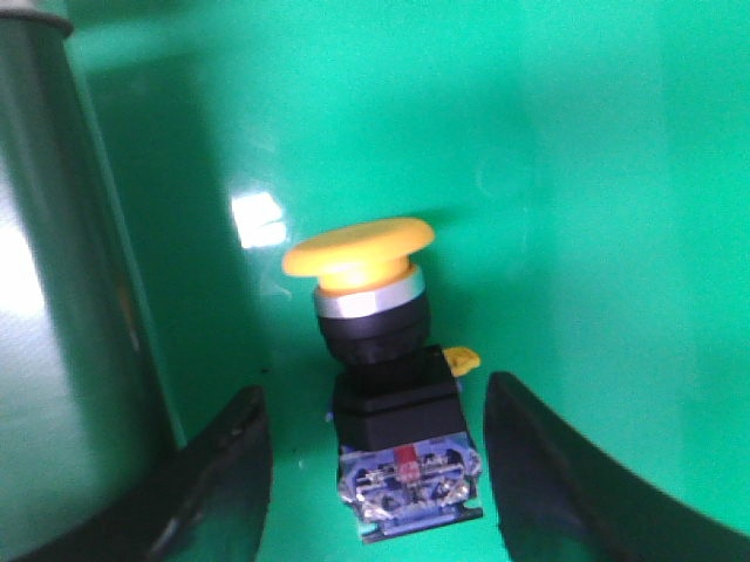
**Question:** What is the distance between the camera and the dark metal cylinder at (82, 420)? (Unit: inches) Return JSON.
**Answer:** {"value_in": 3.9}

